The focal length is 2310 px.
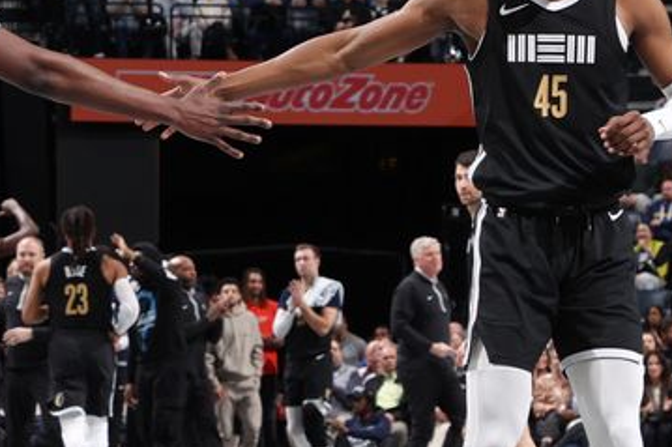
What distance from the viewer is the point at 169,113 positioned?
656 cm

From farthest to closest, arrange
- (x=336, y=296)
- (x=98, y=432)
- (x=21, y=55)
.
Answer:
(x=336, y=296), (x=98, y=432), (x=21, y=55)

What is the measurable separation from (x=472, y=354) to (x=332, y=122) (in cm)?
2038

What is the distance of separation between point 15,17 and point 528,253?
69.1 ft

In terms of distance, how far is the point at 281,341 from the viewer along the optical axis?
65.6 feet

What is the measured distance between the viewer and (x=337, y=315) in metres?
19.6

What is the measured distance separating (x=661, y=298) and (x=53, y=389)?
867 cm

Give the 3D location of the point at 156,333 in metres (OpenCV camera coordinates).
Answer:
(-1.41, 0.87, 18.07)

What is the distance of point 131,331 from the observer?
1979 cm

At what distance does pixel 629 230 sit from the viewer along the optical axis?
6974mm

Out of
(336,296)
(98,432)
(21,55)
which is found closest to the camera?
(21,55)

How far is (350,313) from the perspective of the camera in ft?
92.7

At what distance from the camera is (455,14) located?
6.93 metres

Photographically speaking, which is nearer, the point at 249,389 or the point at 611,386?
the point at 611,386

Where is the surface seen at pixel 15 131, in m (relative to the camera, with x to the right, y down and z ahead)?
(-3.75, -1.08, 26.98)

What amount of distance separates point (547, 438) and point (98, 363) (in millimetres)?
6580

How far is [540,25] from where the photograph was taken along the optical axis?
22.5ft

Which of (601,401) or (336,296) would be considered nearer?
(601,401)

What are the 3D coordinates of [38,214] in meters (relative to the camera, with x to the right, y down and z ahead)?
(-3.45, -0.11, 26.70)

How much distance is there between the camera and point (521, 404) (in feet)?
22.2

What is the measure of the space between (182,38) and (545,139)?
2042 centimetres

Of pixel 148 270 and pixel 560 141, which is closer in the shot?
pixel 560 141

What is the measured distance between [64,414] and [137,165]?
35.1 ft
